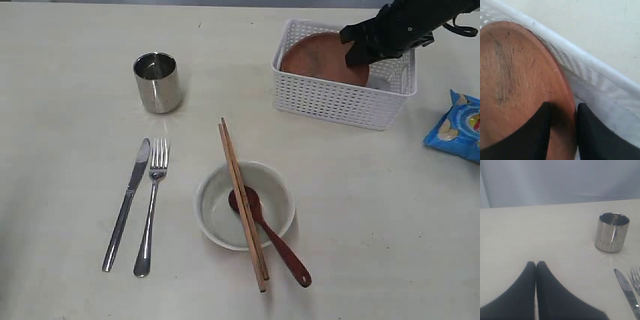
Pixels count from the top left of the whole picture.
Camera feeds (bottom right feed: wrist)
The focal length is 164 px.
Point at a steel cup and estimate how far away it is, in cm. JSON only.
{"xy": [612, 231], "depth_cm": 37.6}
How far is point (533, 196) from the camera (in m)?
0.853
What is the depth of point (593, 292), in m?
0.317
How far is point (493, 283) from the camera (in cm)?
35.4
